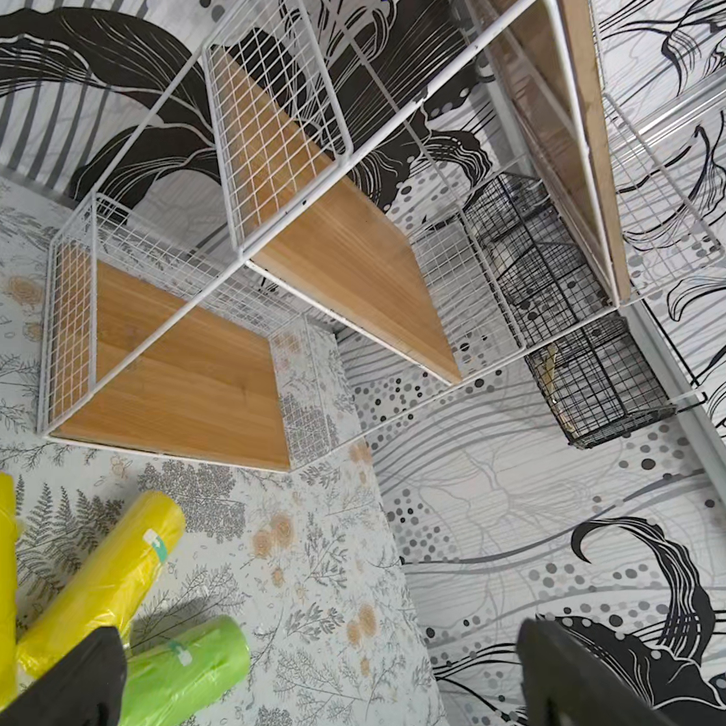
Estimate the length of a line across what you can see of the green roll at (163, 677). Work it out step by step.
Actual span ≈ 5.6 cm
Opposite edges: (145, 651), (190, 716)
Span in pixels = sqrt((190 - 145)^2 + (716 - 651)^2) = 79 px
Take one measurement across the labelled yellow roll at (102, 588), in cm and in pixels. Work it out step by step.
Actual span ≈ 4.8 cm
Opposite edges: (79, 569), (133, 614)
Span in pixels = sqrt((133 - 79)^2 + (614 - 569)^2) = 70 px
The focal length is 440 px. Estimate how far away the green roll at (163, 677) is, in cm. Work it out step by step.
Depth = focal length * actual span / span in pixels = 440 * 5.6 / 79 = 31.2 cm
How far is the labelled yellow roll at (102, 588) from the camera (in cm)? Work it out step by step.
Depth = focal length * actual span / span in pixels = 440 * 4.8 / 70 = 30.2 cm
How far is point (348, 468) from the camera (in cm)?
71.1
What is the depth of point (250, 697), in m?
0.411
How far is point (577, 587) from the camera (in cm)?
62.7
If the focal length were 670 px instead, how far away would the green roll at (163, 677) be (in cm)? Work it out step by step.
Depth = focal length * actual span / span in pixels = 670 * 5.6 / 79 = 47.5 cm
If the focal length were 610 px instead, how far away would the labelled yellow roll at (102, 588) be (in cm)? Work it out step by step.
Depth = focal length * actual span / span in pixels = 610 * 4.8 / 70 = 41.8 cm
